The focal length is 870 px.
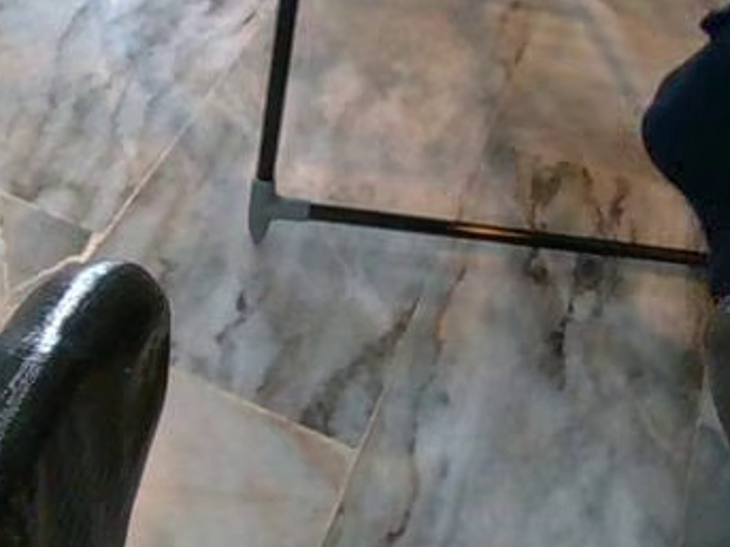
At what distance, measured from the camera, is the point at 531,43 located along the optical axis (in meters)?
1.096

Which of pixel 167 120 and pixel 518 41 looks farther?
pixel 518 41

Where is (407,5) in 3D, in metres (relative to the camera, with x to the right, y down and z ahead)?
(0.054, -0.340, 1.085)

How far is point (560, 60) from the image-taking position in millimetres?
1091

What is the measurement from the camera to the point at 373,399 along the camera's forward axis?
31.00 inches

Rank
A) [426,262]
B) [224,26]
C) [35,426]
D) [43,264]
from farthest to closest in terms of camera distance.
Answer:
[224,26]
[426,262]
[43,264]
[35,426]

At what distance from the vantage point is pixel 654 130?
577 millimetres

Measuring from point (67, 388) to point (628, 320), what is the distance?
2.876 feet

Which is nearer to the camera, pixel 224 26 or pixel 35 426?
pixel 35 426

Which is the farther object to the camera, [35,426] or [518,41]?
[518,41]

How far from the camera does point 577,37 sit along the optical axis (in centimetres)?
112.4

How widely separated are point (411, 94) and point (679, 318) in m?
0.392

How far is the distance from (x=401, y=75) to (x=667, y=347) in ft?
1.421

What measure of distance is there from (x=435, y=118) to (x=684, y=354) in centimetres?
37.8

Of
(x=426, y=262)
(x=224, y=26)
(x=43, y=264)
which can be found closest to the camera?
(x=43, y=264)

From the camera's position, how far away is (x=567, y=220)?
94.8cm

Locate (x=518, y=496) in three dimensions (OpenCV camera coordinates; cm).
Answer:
(13.7, 20.1, 76.7)

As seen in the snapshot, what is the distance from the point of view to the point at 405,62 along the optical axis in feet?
3.371

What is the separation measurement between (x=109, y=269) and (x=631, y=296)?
87.9 centimetres

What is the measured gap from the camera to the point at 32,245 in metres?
0.800

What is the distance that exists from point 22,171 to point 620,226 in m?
0.635

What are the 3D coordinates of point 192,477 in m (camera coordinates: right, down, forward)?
(-0.143, 0.170, 0.717)

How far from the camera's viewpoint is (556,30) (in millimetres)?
1120
